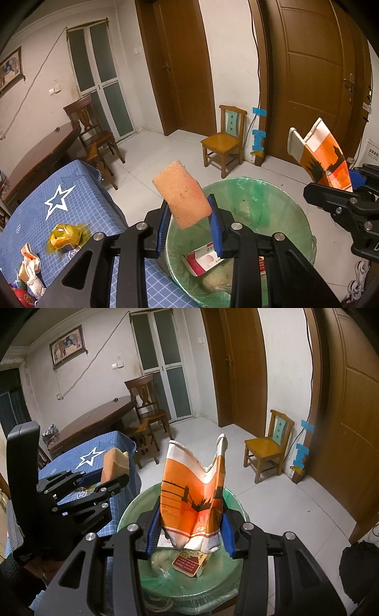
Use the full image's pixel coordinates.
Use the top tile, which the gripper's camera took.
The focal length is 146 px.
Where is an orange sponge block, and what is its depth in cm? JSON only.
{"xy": [182, 194], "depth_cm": 10.0}
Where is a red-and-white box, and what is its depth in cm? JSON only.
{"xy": [203, 259], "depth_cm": 24.4}
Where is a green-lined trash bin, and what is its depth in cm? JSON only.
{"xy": [291, 213], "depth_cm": 19.8}
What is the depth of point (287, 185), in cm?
97.2
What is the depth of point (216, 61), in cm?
91.5
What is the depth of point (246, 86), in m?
0.89
